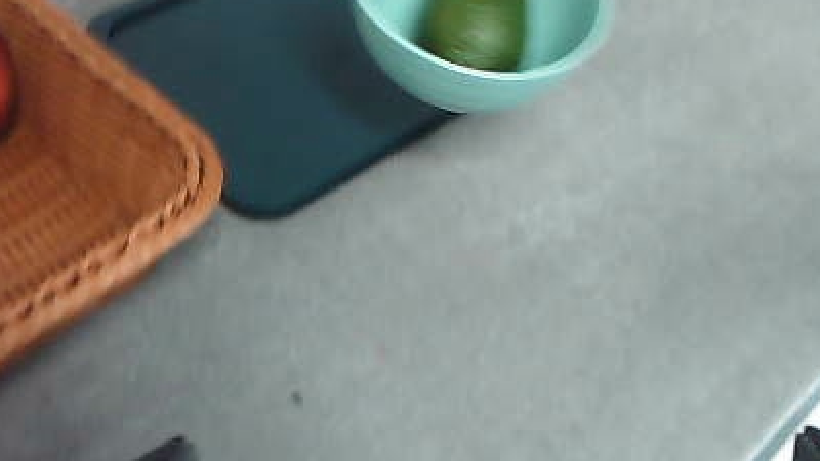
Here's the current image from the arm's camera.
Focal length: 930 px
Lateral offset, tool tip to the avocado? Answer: Left by 1.3 centimetres
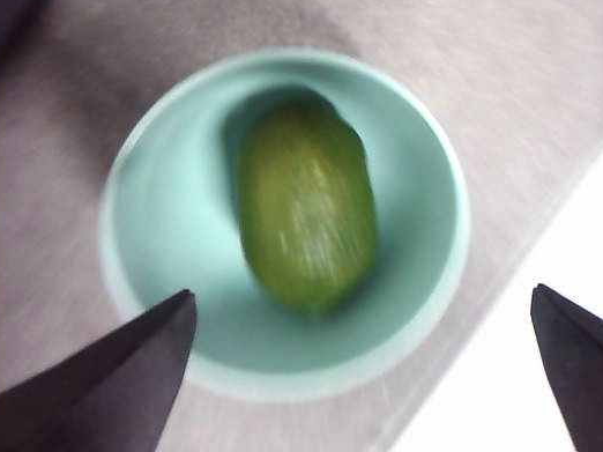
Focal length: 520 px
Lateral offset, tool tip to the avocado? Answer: Left by 2.1 centimetres
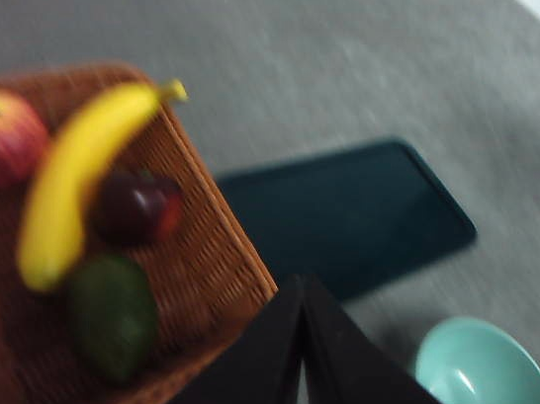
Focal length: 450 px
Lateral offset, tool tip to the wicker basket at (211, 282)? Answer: Left by 7.4 centimetres
